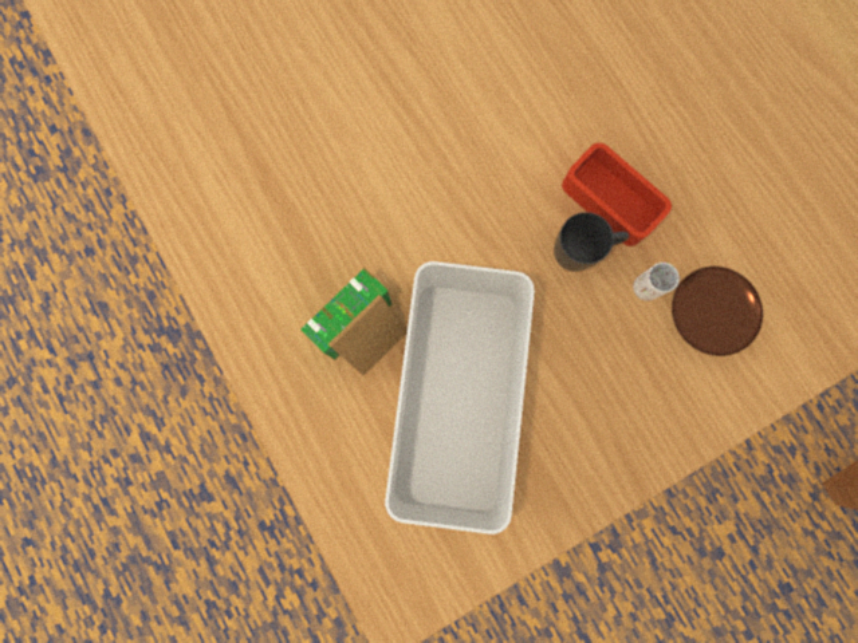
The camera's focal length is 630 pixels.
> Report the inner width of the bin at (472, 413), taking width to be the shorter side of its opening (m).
Around 0.155 m
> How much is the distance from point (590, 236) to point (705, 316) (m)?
Around 0.222 m
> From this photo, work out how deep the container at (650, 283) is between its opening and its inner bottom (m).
Around 0.065 m
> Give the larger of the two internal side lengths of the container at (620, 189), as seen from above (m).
Around 0.143 m
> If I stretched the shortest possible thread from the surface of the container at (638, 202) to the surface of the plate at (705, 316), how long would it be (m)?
Around 0.088 m
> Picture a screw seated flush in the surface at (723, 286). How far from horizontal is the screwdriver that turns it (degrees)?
Around 89 degrees
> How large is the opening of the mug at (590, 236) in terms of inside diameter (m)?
Around 0.078 m
